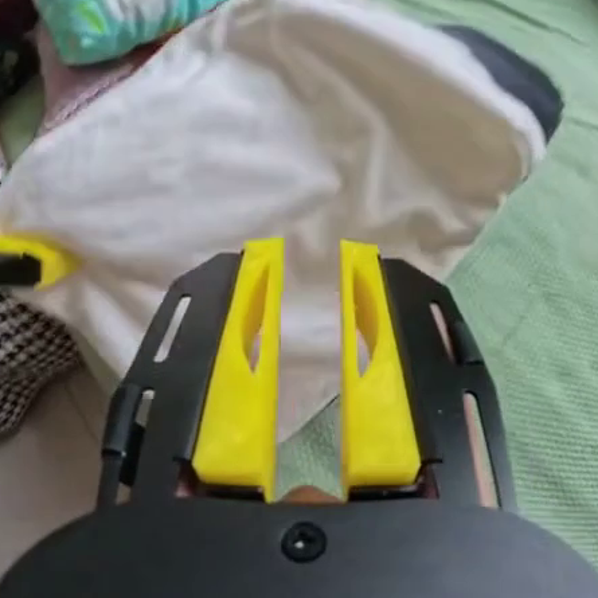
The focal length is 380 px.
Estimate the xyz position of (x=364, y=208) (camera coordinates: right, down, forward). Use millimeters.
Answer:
(47, -65, 262)

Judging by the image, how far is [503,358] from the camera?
33.8 cm

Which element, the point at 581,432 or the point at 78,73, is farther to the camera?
the point at 78,73

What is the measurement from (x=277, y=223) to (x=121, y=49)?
0.401 m

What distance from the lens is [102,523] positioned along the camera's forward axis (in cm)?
5.1

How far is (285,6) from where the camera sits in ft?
0.846

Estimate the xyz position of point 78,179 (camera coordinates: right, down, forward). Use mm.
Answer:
(-157, -80, 231)

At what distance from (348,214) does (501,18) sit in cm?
68.5

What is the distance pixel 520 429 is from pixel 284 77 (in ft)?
1.245

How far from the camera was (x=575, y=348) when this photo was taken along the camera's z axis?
12.97 inches

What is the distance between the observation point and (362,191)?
26.2 centimetres

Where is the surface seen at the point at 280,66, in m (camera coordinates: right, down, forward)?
(-0.017, -0.184, 0.263)

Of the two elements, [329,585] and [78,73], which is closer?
[329,585]

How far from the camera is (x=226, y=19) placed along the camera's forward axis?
10.87 inches

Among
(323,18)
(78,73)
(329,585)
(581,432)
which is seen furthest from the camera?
(78,73)

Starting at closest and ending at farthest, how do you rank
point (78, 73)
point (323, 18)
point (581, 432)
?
point (323, 18), point (581, 432), point (78, 73)

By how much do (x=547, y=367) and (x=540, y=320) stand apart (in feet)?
0.165

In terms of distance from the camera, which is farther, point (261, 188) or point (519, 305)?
point (519, 305)

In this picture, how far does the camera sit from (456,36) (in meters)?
0.254

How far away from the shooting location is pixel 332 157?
0.263 meters

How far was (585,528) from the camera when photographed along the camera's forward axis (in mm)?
263

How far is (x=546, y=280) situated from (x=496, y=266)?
6.1 cm

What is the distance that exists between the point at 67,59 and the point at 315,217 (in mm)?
445
